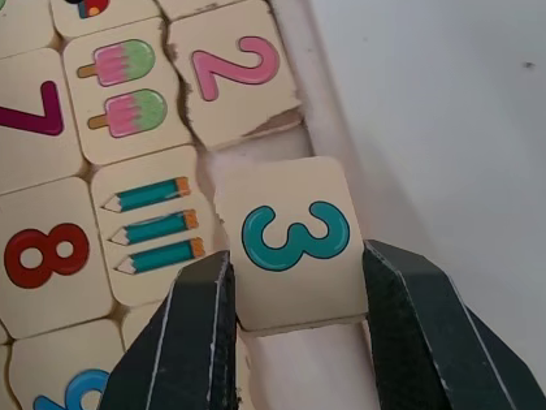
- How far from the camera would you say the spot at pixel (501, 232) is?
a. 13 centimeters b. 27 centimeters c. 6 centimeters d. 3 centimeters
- a. 13 centimeters
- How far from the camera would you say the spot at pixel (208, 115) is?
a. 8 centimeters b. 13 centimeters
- b. 13 centimeters
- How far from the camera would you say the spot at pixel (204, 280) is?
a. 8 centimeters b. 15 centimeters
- a. 8 centimeters
